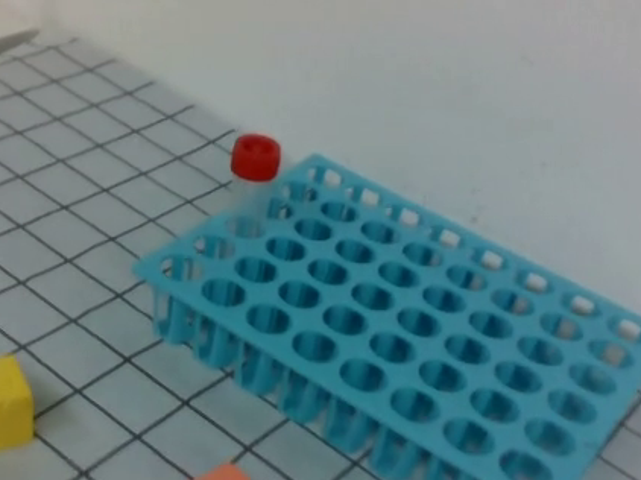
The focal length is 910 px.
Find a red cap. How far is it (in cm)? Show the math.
Position in the image: (257, 155)
Edges: (231, 157), (280, 157)
Span in pixels = 280 - 231 = 49 px
Actual span ≈ 3.1 cm
Distance from the camera = focal length × actual span / span in pixels = 910 × 3.1 / 49 = 57.6 cm
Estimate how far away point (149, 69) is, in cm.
80.8
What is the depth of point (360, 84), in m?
0.67
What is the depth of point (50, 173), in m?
0.66
